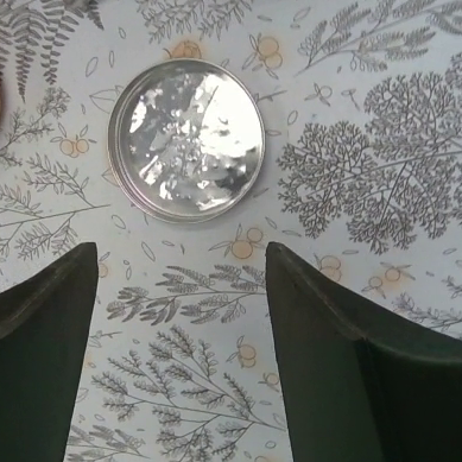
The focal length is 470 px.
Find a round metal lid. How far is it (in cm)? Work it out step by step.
Location: (185, 137)
Endpoints: (186, 59), (186, 221)
Apparent span = 221 − 59 = 162 px
True span ≈ 8.7 cm
Distance = focal length × true span / apparent span = 470 × 8.7 / 162 = 25.2 cm
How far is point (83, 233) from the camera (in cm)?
28.5
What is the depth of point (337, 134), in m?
0.231
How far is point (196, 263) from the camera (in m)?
0.265
